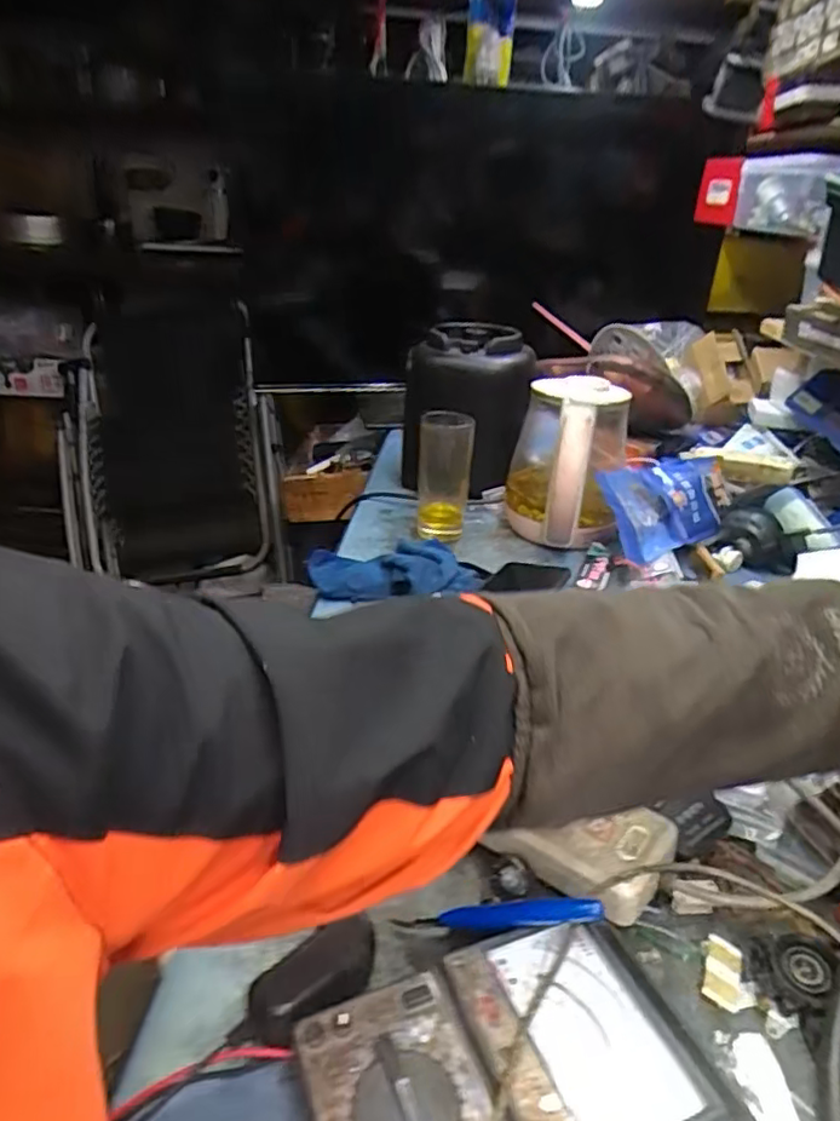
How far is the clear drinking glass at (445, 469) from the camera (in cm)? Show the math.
Opposite edges: (447, 411), (439, 541)
Physical size ≈ 16.6 cm
Size in the image = √((447 − 439)² + (541 − 411)²) = 130 px
Focal length ≈ 710 px
Distance from the camera = focal length × physical size / size in the image = 710 × 16.6 / 130 = 90.7 cm
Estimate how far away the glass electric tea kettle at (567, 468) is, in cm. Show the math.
Opposite edges: (585, 374), (550, 548)
Physical size ≈ 22.5 cm
Size in the image = √((585 − 550)² + (548 − 374)²) = 177 px
Distance from the camera = focal length × physical size / size in the image = 710 × 22.5 / 177 = 90.3 cm
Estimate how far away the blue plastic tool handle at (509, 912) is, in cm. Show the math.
Opposite edges: (436, 923), (603, 907)
Physical size ≈ 9.0 cm
Size in the image = √((603 − 436)² + (923 − 907)²) = 168 px
Distance from the camera = focal length × physical size / size in the image = 710 × 9.0 / 168 = 38.0 cm
